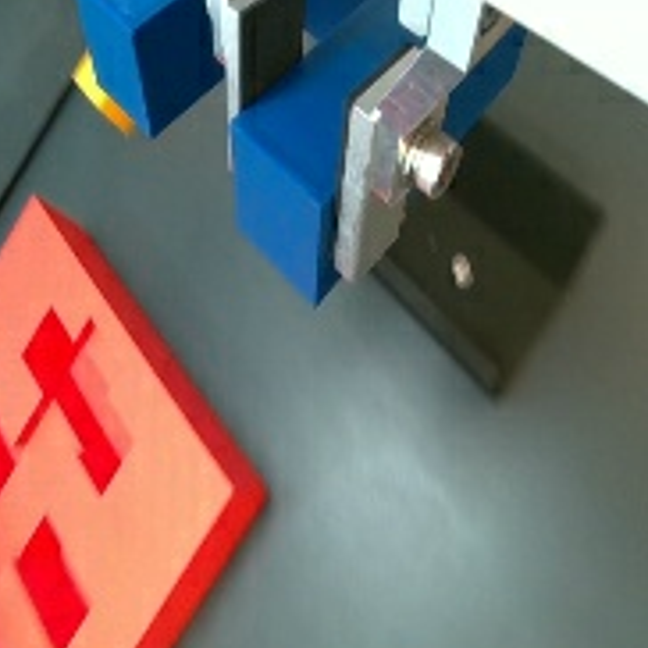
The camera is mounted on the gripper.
Judging from the image, how far is point (16, 190) from point (243, 48), in inches?

16.5 inches

Measure point (137, 5) to point (496, 486), straight line. In inches, please.

9.9 inches

Could you estimate how far point (137, 5) is from the camera, in inches?

6.5 inches

Please report the distance between the lens and point (496, 486). In inches, please.

12.3 inches

Quick one: point (16, 190) or point (560, 592), which is farther out from the camera?

point (16, 190)

Estimate the camera's range to point (201, 514). In inches, please.

11.9 inches

Could you estimate how far point (243, 48) is from the camera, in inches?

5.4 inches

